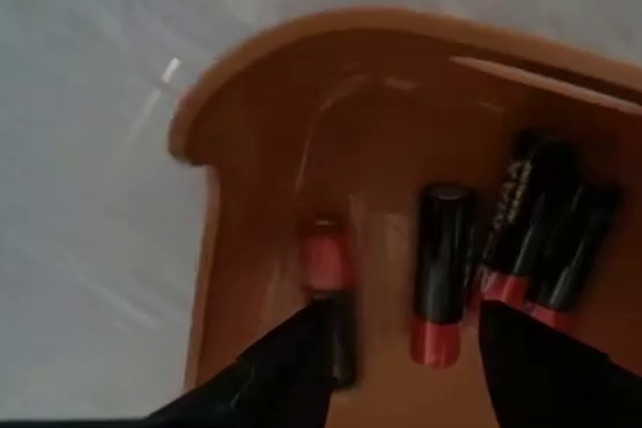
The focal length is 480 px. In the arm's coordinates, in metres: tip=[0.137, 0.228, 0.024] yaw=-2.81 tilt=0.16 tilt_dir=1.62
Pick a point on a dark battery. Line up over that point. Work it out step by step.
Dark battery: at (446, 200)
Spot straight below the gripper: (407, 253)
Gap right in the image ~ 0.008 m
Gap up in the image ~ 0.018 m
Image right, in the arm's axes = (cos(yaw), sin(yaw)) = (cos(-2.81), sin(-2.81)) = (-0.946, -0.326)
Image up, in the arm's axes = (-sin(yaw), cos(yaw)) = (0.326, -0.946)
Move = gap right * image right + gap up * image up = 0.008 * (-0.946, -0.326) + 0.018 * (0.326, -0.946) = (-0.002, -0.020) m
New position = tip + move = (0.137, 0.228) + (-0.002, -0.020) = (0.135, 0.208) m
Distance to move = sqrt((-0.002)**2 + (-0.020)**2) = 0.02010 m
Lined up before the move (within 0.02 m)? 0.02010 >= 0.02, so no
